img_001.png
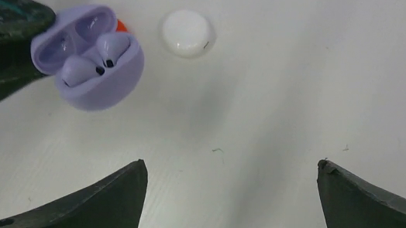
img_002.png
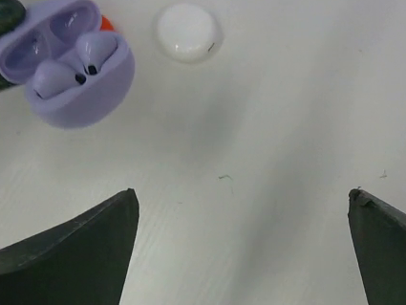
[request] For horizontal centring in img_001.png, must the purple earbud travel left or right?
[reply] right
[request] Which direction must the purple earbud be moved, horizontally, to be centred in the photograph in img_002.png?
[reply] right
